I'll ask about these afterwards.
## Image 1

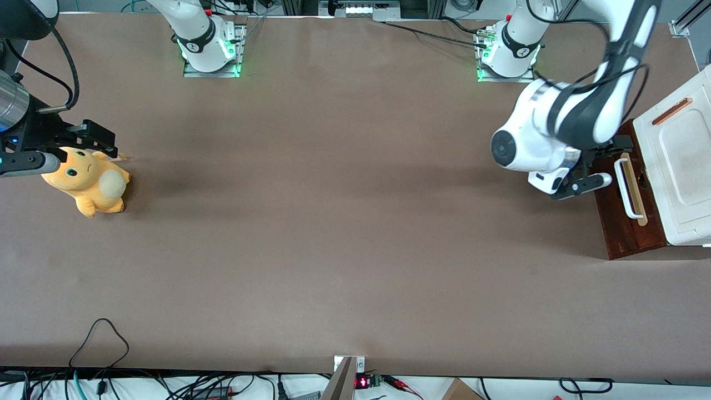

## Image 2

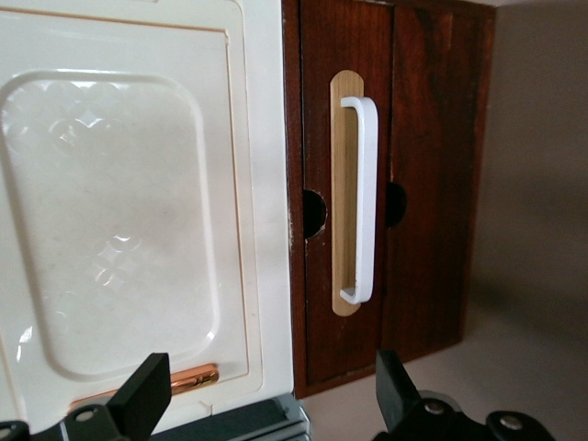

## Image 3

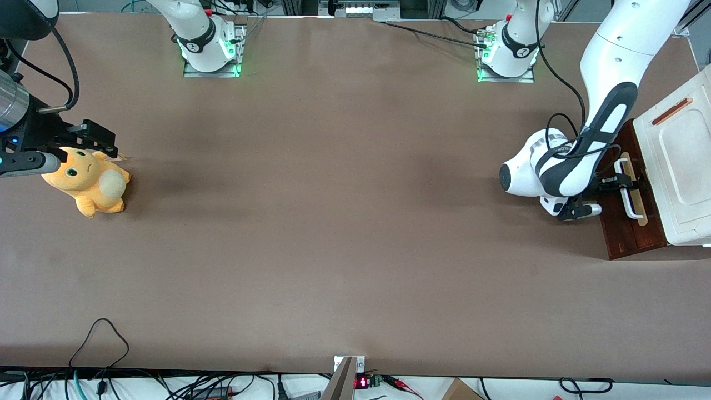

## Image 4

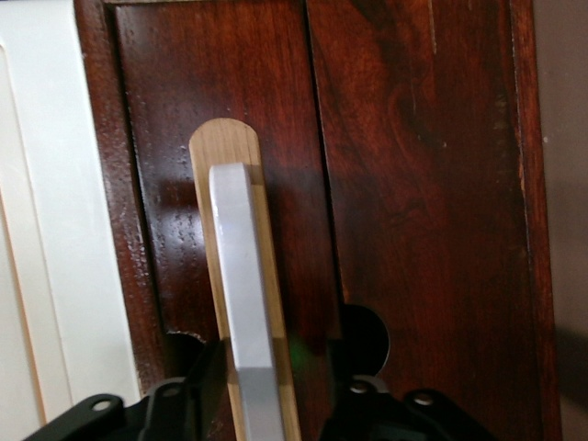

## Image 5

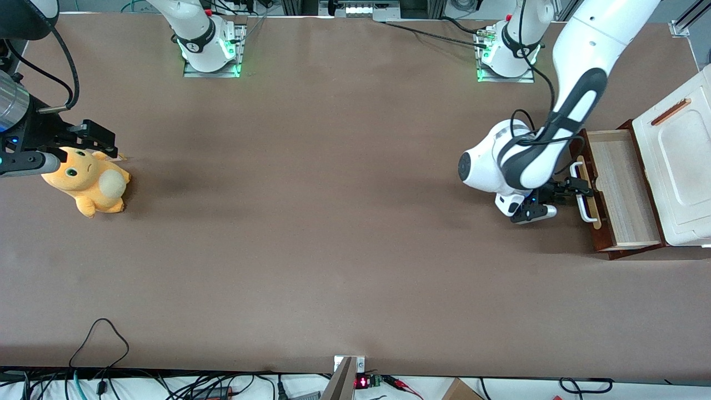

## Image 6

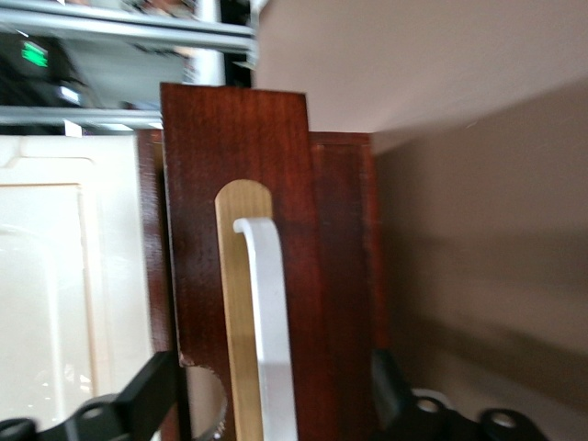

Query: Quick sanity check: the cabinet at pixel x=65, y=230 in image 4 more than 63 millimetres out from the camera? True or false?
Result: true
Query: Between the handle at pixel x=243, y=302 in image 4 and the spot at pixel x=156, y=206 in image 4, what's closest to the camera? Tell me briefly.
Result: The handle at pixel x=243, y=302 in image 4.
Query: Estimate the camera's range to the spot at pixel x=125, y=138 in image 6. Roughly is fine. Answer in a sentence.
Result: I'd estimate 274 millimetres.
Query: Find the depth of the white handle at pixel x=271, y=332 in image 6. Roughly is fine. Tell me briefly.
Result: Somewhere near 152 millimetres.
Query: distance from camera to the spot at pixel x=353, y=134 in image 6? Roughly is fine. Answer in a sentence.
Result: It's roughly 333 millimetres from the lens.
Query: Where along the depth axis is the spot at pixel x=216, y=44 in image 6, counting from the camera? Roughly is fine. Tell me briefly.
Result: Around 732 millimetres.
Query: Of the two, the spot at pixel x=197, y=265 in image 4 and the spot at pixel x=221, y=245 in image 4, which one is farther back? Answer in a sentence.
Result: That would be the spot at pixel x=197, y=265 in image 4.
